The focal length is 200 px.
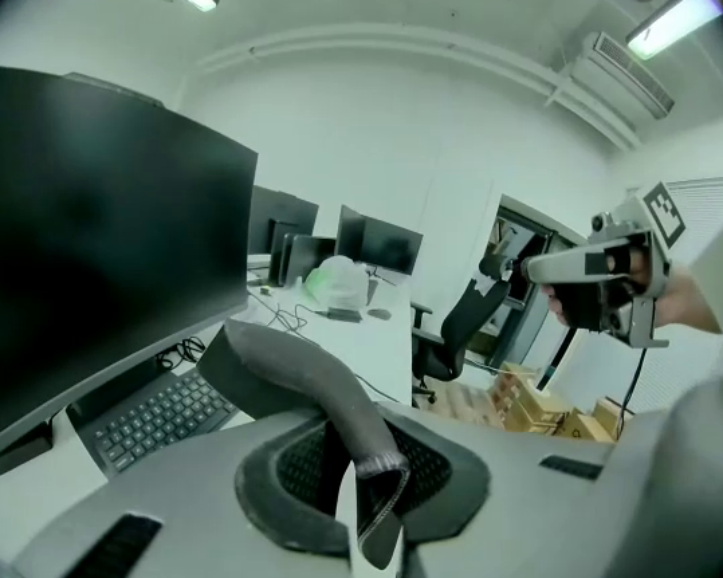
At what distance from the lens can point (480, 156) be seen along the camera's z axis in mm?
1498

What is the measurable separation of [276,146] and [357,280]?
194.6 cm

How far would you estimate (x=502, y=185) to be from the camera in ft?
4.946

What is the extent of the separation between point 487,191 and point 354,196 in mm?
1192

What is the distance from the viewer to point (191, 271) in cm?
25.1

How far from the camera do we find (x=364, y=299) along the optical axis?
875mm

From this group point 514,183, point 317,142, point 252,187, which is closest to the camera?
point 252,187

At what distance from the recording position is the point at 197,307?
0.904 ft

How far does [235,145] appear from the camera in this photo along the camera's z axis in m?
0.266

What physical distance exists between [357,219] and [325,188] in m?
0.851

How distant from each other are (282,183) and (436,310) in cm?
198.4

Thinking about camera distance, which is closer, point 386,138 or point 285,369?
point 285,369

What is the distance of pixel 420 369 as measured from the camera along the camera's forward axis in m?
1.076

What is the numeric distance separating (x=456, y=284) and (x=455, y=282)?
2.8cm

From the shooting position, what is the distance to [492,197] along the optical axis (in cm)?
154.6

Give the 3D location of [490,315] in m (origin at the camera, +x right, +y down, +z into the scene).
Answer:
(0.661, 0.130, 0.934)

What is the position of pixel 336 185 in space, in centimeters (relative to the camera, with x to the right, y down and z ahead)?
(-23.5, -97.6, 179.5)

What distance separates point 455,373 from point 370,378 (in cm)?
79.8

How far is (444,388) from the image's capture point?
5.520ft

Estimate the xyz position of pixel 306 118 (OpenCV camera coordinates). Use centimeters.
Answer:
(-54.1, -174.0, 169.0)

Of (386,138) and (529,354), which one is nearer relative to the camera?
(386,138)

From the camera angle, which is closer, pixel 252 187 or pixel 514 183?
pixel 252 187

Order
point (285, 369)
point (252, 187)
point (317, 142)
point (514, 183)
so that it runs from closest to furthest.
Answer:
point (285, 369)
point (252, 187)
point (514, 183)
point (317, 142)
